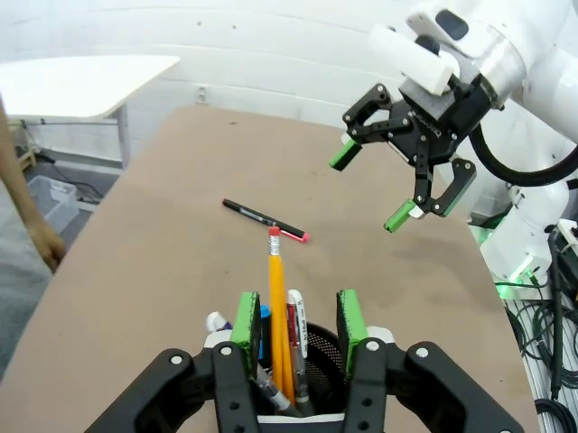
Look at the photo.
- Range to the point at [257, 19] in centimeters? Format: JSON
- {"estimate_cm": 132}
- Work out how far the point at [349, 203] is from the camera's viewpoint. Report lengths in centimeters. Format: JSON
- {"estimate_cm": 50}
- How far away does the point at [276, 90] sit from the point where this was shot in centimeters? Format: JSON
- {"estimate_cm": 156}
